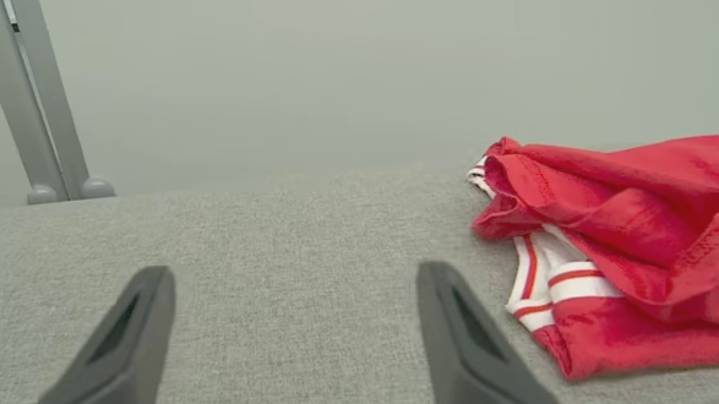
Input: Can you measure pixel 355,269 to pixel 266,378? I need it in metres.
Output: 0.083 metres.
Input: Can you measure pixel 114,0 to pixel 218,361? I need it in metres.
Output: 0.509 metres.
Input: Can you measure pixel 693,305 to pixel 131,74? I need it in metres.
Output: 0.590 metres.
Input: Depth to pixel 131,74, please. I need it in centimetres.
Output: 65.6 centimetres.
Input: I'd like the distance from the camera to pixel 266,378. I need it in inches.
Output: 9.2 inches.
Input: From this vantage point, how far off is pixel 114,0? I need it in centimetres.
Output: 61.7 centimetres.
